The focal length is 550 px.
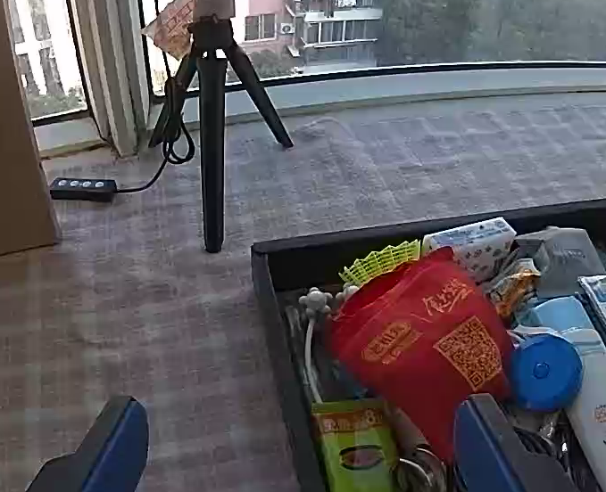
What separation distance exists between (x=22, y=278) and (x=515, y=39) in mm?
635

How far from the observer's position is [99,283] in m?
0.425

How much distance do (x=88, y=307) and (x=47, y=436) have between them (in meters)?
0.112

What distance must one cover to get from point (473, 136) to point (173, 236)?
1.139 ft

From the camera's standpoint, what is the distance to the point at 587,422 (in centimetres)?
27.4

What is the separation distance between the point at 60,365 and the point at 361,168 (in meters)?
0.333

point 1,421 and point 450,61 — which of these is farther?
point 450,61

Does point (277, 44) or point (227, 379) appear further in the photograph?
point (277, 44)

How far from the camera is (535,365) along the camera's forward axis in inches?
11.88

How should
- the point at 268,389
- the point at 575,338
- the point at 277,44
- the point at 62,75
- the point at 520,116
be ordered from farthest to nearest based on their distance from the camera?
the point at 520,116
the point at 277,44
the point at 62,75
the point at 268,389
the point at 575,338

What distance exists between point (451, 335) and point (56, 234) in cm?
33.9

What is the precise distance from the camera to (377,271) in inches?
14.79

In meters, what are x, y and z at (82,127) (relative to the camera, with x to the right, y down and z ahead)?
(-0.233, -0.126, 0.539)

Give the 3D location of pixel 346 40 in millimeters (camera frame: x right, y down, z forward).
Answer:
(49, -232, 589)

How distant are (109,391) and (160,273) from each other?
0.113m

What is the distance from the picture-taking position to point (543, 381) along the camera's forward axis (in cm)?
29.4

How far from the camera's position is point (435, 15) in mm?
593

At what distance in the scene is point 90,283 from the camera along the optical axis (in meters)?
0.425

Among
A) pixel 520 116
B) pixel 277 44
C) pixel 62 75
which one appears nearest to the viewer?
pixel 62 75

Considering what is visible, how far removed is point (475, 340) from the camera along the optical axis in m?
0.296

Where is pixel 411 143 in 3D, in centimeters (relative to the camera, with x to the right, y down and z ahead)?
(11.6, -11.0, 57.3)

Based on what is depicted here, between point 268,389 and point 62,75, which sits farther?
point 62,75

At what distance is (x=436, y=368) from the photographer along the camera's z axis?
0.284 m
